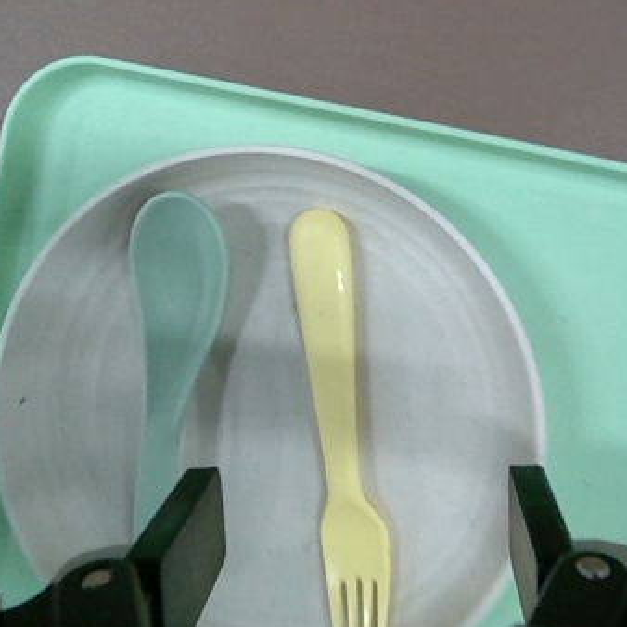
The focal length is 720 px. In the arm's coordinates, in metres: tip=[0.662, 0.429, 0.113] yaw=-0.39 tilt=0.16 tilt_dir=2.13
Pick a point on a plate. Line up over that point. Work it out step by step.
Plate: pixel (451, 410)
Spot straight below the gripper: (418, 392)
Gap right in the image ≈ 0.012 m
Gap up in the image ≈ -0.007 m
Image right, in the arm's axes = (cos(yaw), sin(yaw)) = (cos(-0.39), sin(-0.39)) = (0.925, -0.380)
Image up, in the arm's axes = (-sin(yaw), cos(yaw)) = (0.380, 0.925)
Move = gap right × image right + gap up × image up = 0.012 × (0.925, -0.380) + (-0.007) × (0.380, 0.925) = (0.008, -0.011) m
Goal = tip + move = (0.662, 0.429) + (0.008, -0.011) = (0.670, 0.418) m
Length of the move = √(0.008² + (-0.011)²) = 0.014 m
Already lined up (within 0.02 m)? 0.014 < 0.02, so yes
